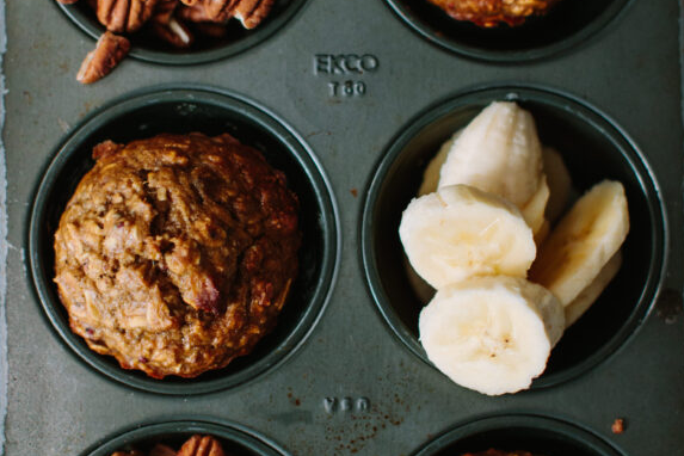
**Question:** Tell me the width of the banana slice at (492, 332) in the real world.
**Answer:** 34 mm or so.

**Question:** Would you say the baked muffin at (178, 253) is wider than 79 mm?
**Answer:** Nope.

